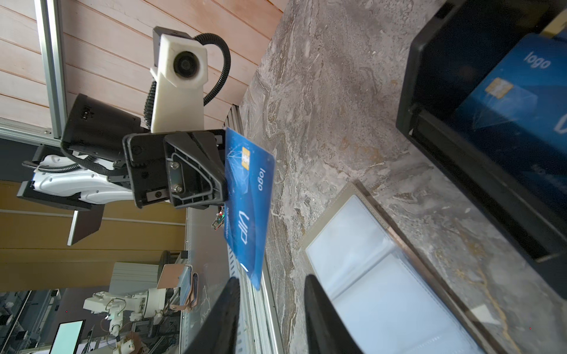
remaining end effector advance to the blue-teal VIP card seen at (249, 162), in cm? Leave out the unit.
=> 3.9
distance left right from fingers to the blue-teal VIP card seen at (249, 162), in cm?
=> left 1.1
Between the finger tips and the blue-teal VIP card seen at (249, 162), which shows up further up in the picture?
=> the blue-teal VIP card seen at (249, 162)
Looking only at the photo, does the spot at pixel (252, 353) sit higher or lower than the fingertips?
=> lower
